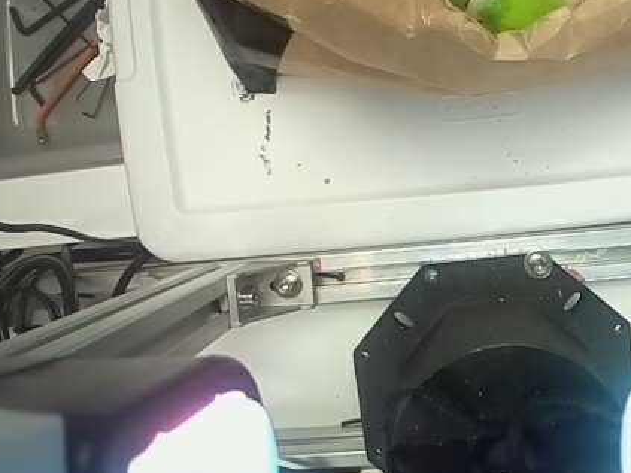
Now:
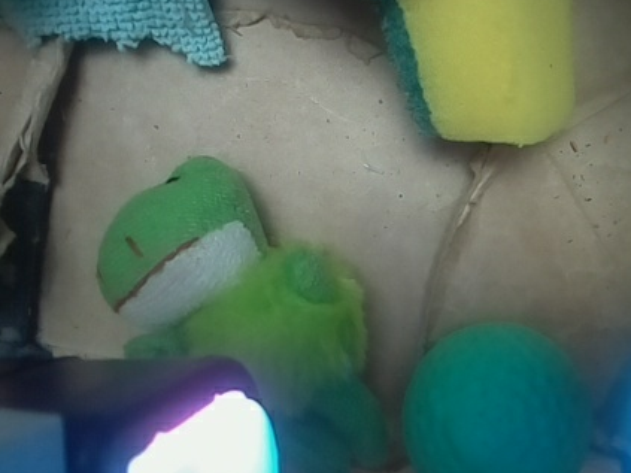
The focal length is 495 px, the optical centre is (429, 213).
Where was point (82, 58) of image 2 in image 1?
out of view
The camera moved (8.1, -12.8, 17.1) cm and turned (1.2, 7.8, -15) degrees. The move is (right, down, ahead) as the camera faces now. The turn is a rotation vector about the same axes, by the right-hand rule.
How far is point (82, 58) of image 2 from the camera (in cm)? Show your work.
In image 1: out of view, so can't triangulate
Depth by eye ≈ 12.2 cm
